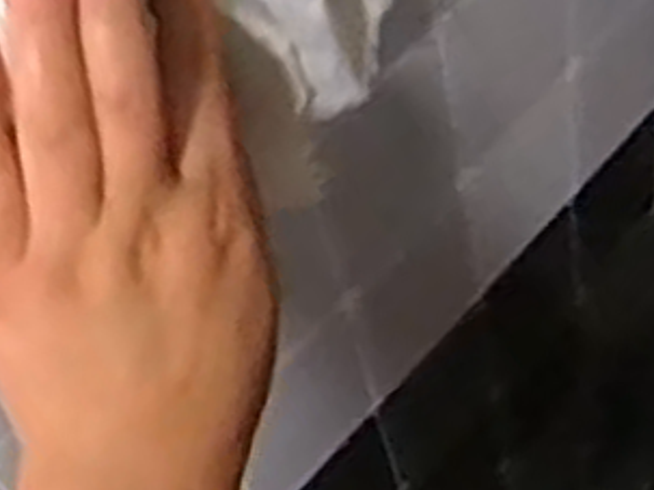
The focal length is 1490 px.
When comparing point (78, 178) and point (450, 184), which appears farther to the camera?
point (450, 184)

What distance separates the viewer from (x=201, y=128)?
1.353 ft

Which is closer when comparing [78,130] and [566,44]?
[78,130]

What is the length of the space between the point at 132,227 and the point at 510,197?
0.310m

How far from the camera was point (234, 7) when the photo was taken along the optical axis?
43.0 centimetres

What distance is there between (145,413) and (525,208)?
33.4 cm

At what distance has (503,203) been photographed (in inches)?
26.63

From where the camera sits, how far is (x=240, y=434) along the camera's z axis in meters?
0.418

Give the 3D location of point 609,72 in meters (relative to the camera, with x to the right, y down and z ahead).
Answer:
(0.131, -0.081, 0.686)

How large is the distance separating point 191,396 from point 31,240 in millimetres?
58

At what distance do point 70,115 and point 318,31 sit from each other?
3.66 inches

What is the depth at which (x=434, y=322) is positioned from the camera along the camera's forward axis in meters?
0.687

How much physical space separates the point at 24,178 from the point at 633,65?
1.277 ft

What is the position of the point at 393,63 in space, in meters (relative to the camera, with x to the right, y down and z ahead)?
(0.025, -0.067, 0.557)

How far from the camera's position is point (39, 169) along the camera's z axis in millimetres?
388

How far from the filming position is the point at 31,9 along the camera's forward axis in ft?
1.213

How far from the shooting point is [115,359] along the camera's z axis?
40.1cm

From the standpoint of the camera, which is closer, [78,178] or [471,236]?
[78,178]

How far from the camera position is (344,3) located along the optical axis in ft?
1.519

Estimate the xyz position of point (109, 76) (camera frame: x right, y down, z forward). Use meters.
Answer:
(-0.054, -0.042, 0.381)

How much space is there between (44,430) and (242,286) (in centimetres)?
6.5
